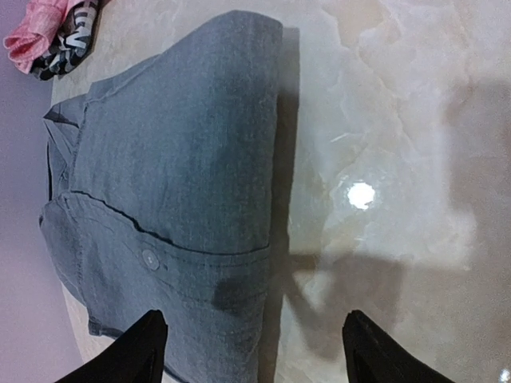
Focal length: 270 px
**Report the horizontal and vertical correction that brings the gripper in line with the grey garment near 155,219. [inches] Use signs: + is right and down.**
[-2.0, -0.7]

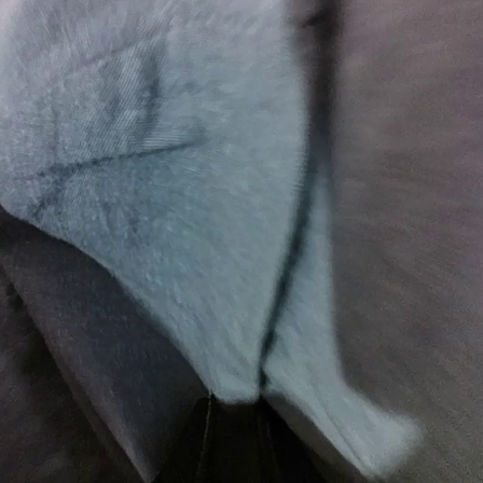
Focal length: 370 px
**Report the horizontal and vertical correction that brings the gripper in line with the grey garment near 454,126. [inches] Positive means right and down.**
[+1.2, -3.2]

